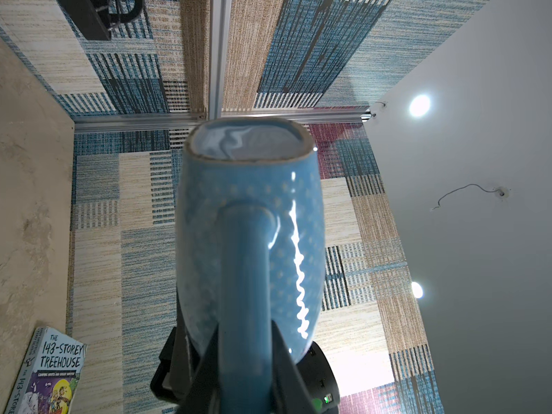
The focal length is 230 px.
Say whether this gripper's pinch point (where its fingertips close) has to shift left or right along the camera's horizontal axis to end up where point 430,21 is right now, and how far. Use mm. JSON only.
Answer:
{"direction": "right", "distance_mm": 346}

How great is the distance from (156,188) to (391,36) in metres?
0.689

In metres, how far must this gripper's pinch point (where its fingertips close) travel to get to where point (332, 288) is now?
0.654

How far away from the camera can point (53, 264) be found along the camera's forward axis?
43.9 centimetres

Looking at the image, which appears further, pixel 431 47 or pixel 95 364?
pixel 431 47

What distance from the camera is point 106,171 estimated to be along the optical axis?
1.963 feet

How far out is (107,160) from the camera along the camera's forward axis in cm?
60.5

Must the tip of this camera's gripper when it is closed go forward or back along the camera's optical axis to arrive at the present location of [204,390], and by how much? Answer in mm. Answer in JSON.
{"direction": "back", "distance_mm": 35}

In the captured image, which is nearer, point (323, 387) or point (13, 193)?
point (323, 387)

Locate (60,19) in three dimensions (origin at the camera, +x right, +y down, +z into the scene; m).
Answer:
(-0.385, -0.314, 0.362)

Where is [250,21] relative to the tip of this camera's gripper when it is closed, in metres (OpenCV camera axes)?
(-0.042, -0.400, 0.363)

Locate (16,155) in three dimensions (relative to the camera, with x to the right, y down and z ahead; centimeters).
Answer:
(-45.9, -8.4, 35.3)

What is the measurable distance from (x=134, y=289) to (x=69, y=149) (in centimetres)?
37.0

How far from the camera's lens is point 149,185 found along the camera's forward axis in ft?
2.052

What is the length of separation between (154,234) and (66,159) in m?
0.269

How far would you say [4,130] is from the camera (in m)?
0.333

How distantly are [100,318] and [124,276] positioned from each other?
0.340 feet

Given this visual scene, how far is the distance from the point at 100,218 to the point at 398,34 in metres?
0.848

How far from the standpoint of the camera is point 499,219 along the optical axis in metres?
1.235

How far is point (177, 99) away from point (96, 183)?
0.313 meters

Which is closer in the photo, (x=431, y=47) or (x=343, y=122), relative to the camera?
(x=431, y=47)

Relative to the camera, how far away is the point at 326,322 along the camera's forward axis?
0.678 metres

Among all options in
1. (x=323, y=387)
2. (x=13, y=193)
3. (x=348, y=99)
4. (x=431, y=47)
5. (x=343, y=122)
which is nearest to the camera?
(x=323, y=387)

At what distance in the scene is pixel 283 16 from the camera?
18.18 inches

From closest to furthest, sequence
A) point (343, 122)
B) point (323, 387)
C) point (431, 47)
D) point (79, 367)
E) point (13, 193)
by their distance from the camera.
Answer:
point (323, 387), point (13, 193), point (79, 367), point (431, 47), point (343, 122)

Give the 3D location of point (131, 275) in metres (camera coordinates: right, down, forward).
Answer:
(-0.377, 0.167, 0.567)

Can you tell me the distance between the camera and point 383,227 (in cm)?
79.5
